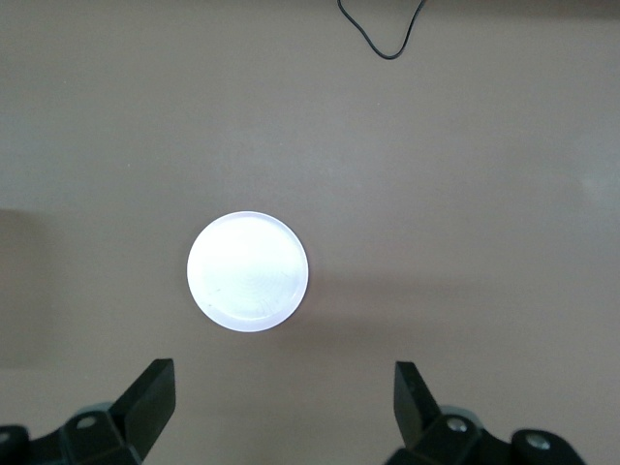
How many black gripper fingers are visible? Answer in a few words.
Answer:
Two gripper fingers
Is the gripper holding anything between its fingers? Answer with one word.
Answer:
No
From the point seen at <248, 271>, how far is the surface at <157, 349>? Give it in meters. Digits only.
Answer:
0.196
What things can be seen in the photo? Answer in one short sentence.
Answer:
There is a round white disc that looks like a plate, a dark cable and two black gripper fingers on a plain greyish surface.
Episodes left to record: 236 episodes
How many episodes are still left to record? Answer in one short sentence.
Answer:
There are 236 episodes left to record.
